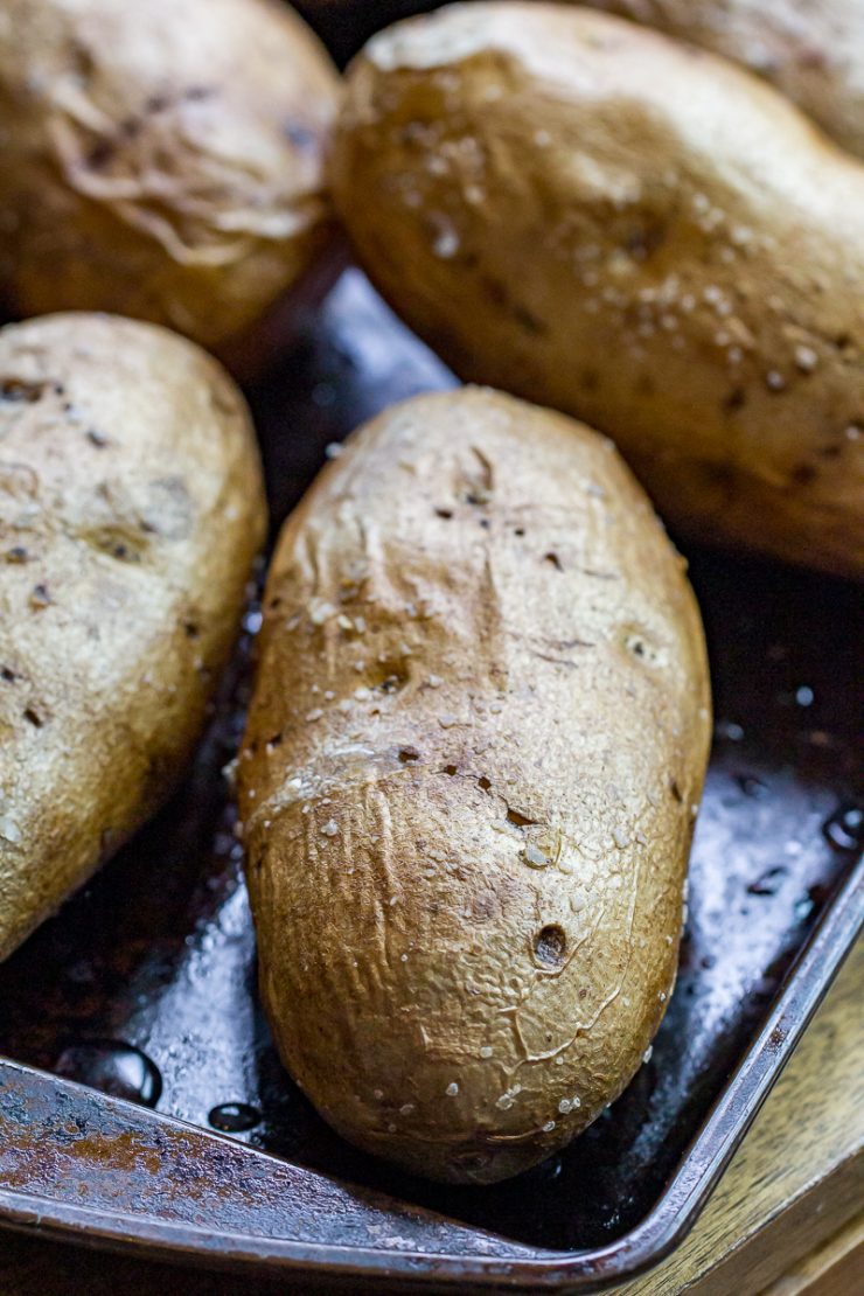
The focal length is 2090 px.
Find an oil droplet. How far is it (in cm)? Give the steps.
Pixel: (111, 1070)
Opposite edges: (61, 1052), (161, 1086)
Apparent size = √((161 − 61)² + (1086 − 1052)²) = 106 px
True size ≈ 1.4 cm
Distance = focal length × true size / apparent size = 2090 × 1.4 / 106 = 27.6 cm
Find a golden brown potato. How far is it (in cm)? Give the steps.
Pixel: (472, 785)
Opposite edges: (459, 1179), (485, 396)
Apparent size = √((485 − 459)² + (1179 − 396)²) = 783 px
True size ≈ 10.5 cm
Distance = focal length × true size / apparent size = 2090 × 10.5 / 783 = 28.0 cm
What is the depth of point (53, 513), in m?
0.30
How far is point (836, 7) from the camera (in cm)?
36.5
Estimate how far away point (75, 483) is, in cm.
30.3
